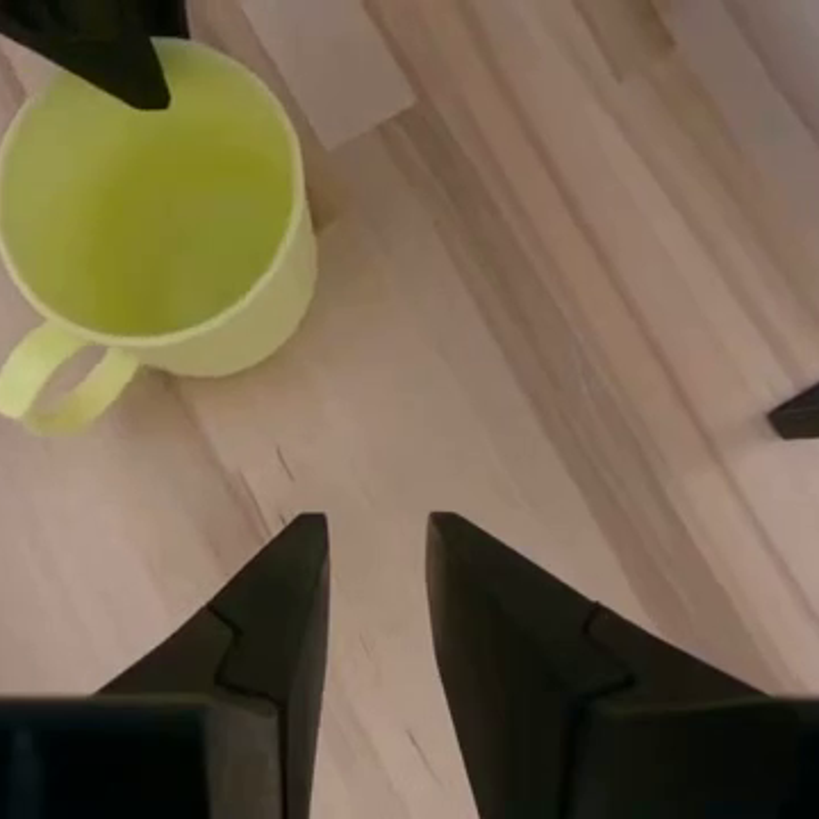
1. Relative to my fingertips, how far to the side is the mug located at (153,205)? Round it.
7 cm to the left.
2. What's the forward offset of the mug located at (153,205) from the fingertips along the tool axis? Round it.
~20 cm.
3. Compute the up-down displacement of the mug located at (153,205) from the gripper's pointing axis in the gripper's frame. Round it.
3 cm up.
